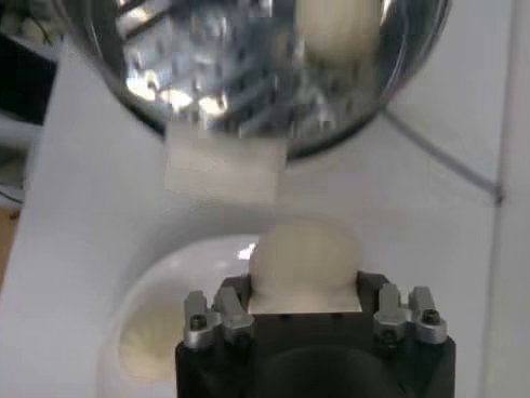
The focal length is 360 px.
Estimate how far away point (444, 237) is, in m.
0.47
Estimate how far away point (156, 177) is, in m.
0.44
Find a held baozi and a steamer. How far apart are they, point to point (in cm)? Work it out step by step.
Held baozi: pixel (305, 260), depth ≈ 22.6 cm
Steamer: pixel (217, 66), depth ≈ 30.9 cm
Difference in the image plane ≈ 17.2 cm
Depth difference = 30.9 - 22.6 = 8.3 cm
Distance = √(difference in the image plane² + depth difference²) = √(17.2² + 8.3²) = 19.1 cm
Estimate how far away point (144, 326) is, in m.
0.39
